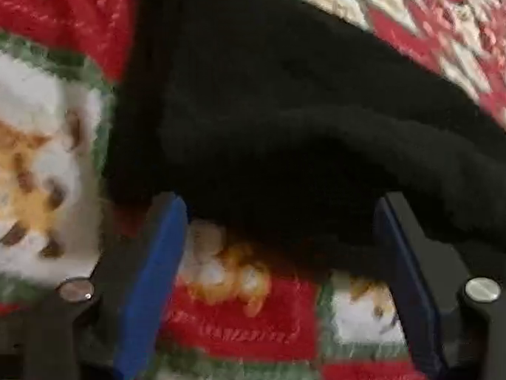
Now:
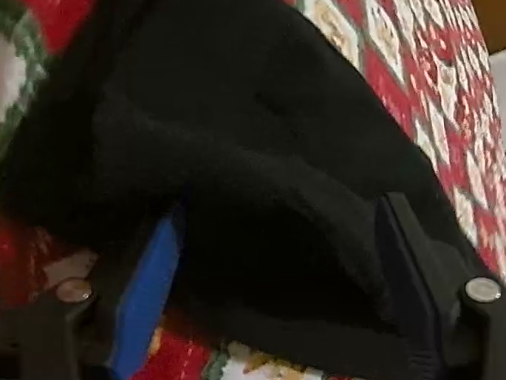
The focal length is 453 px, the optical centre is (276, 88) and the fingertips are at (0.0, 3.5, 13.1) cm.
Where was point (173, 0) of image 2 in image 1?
[188, 16]
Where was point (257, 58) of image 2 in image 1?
[268, 40]
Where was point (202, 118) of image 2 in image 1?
[241, 96]
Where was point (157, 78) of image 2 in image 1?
[197, 76]
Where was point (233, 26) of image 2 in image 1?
[240, 22]
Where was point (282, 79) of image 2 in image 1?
[302, 50]
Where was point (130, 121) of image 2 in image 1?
[188, 115]
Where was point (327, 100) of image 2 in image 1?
[349, 58]
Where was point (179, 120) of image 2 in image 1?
[223, 101]
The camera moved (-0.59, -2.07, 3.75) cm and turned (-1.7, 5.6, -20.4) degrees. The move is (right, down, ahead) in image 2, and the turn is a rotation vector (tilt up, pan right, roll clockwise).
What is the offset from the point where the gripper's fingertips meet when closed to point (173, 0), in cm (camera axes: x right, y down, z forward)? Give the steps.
Same point in image 1: (188, 16)
Lens distortion: small
Corrected for the turn = (188, 16) rotated by (1.7, -5.6, 20.4) degrees = (176, -34)
Parallax in y = -34 − 0 = -34 px
Pixels from centre = -34 − 88 = -122 px
Depth = (focal length × move down − pixels from centre × move ahead) ÷ parallax = (453 × (-2.07) − (-122) × 3.75) ÷ (-34) = (-937.71 − (-457.5)) ÷ (-34) = -480.21 ÷ (-34) = 14.1 cm
Right of the camera = (x − centre x) × depth ÷ focal length = (173 − 276) × 14.1 ÷ 453 = -3.2 cm
Down from the camera = (y − centre y) × depth ÷ focal length = (0 − 88) × 14.1 ÷ 453 = -2.7 cm
From the fingertips = (right, down, depth) − fingertips = (-3.2, -2.7, 14.1) − (0.0, 3.5, 13.1) = (-3.2, -6.2, 1.0) cm
Is that point where the fingertips would close? no
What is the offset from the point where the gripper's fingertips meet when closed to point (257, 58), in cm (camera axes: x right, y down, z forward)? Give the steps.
Same point in image 1: (268, 40)
Lens distortion: small
Corrected for the turn = (268, 40) rotated by (1.7, -5.6, 20.4) degrees = (244, 19)
Parallax in y = 19 − 58 = -39 px
Pixels from centre = 19 − 88 = -69 px
Depth = (focal length × move down − pixels from centre × move ahead) ÷ parallax = (453 × (-2.07) − (-69) × 3.75) ÷ (-39) = (-937.71 − (-258.75)) ÷ (-39) = -678.96 ÷ (-39) = 17.4 cm
Right of the camera = (x − centre x) × depth ÷ focal length = (257 − 276) × 17.4 ÷ 453 = -0.7 cm
Down from the camera = (y − centre y) × depth ÷ focal length = (58 − 88) × 17.4 ÷ 453 = -1.2 cm
From the fingertips = (right, down, depth) − fingertips = (-0.7, -1.2, 17.4) − (0.0, 3.5, 13.1) = (-0.7, -4.7, 4.3) cm
Is that point where the fingertips would close? no
